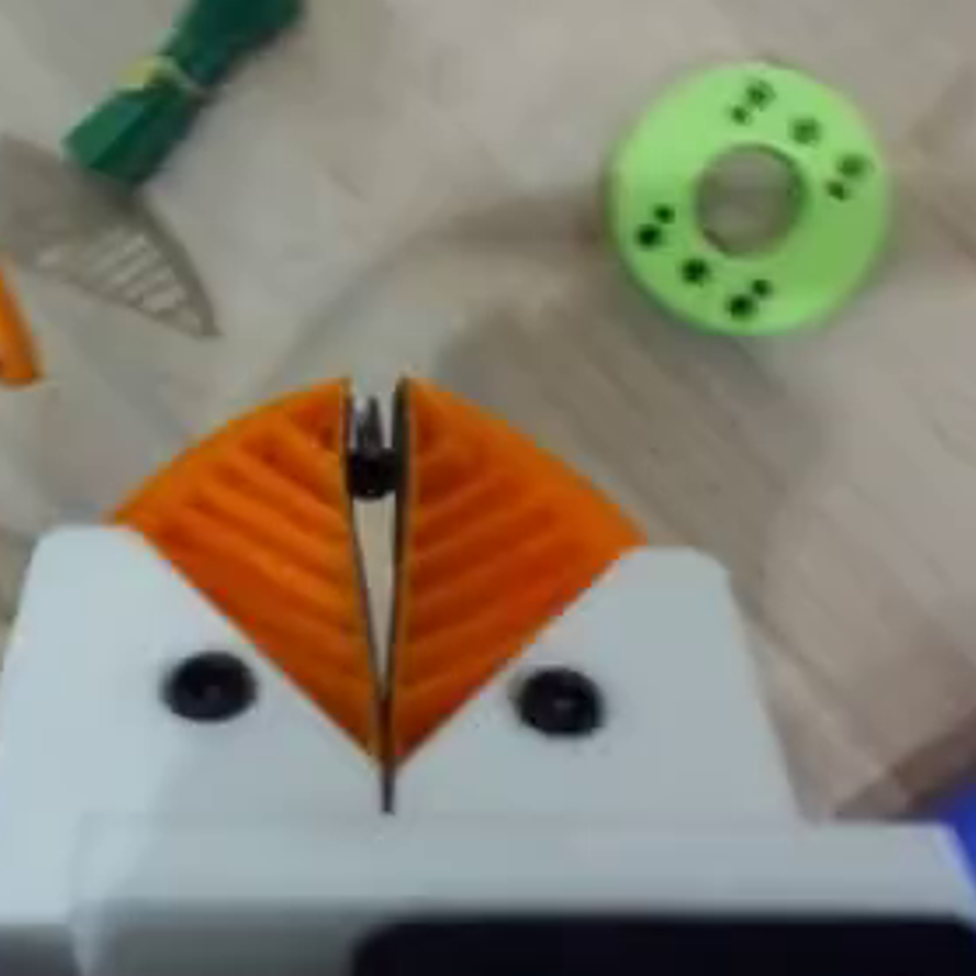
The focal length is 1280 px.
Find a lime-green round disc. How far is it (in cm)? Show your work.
Pixel: (753, 103)
Edges: (654, 297), (849, 101)
Size in pixels = sqrt((849 - 654)^2 + (297 - 101)^2) = 276 px
Real size: about 8.8 cm
Distance from the camera = focal length * real size / size in pixels = 1280 * 8.8 / 276 = 40.8 cm
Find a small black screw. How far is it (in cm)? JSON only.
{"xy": [211, 680], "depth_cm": 13.8}
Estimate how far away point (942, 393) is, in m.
0.442
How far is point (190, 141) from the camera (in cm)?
46.1
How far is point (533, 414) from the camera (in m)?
0.458
